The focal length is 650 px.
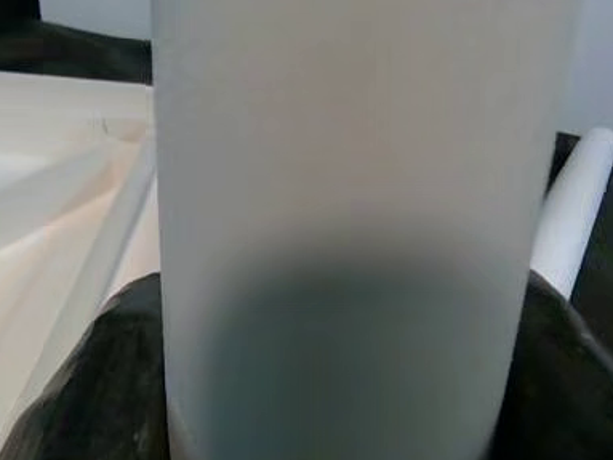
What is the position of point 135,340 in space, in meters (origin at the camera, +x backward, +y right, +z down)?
(-0.067, -0.018, 0.012)

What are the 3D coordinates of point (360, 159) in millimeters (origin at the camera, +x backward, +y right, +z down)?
(-52, 4, -6)

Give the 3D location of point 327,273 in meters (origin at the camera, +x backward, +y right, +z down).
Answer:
(-0.054, 0.002, 0.004)

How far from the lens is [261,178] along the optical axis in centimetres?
5.3

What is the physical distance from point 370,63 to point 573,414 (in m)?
0.04

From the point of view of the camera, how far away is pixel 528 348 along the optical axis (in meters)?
0.07

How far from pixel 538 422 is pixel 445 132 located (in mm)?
30

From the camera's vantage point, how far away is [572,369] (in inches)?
2.54

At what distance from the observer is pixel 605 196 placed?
45.9cm

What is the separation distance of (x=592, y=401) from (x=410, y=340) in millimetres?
19

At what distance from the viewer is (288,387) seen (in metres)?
0.06

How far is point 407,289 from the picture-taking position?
0.06 meters

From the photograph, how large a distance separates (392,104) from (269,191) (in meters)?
0.01

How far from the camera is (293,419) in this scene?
2.23 inches

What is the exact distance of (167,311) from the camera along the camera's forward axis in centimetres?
6.1

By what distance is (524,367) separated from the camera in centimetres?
6.6
